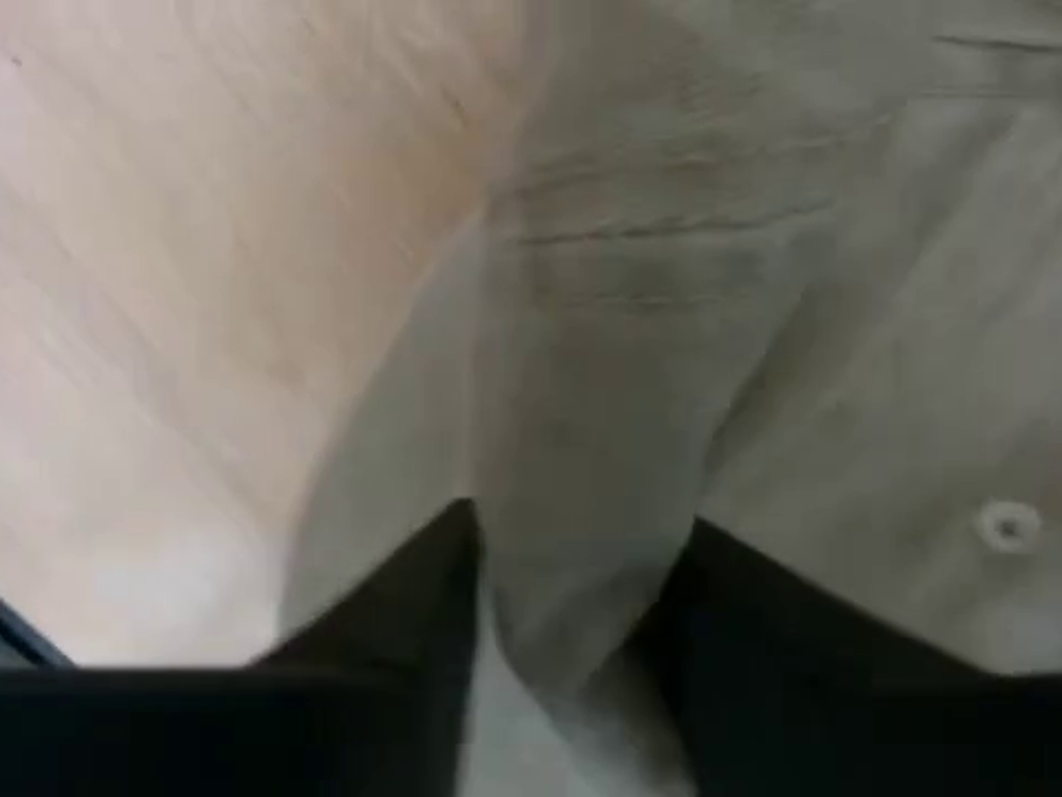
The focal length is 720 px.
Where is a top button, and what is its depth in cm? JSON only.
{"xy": [1005, 521], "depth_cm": 13.5}
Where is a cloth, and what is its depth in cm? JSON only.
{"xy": [799, 319], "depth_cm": 12.2}
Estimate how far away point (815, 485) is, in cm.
13.6
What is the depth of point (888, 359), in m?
0.125
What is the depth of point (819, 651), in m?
0.061
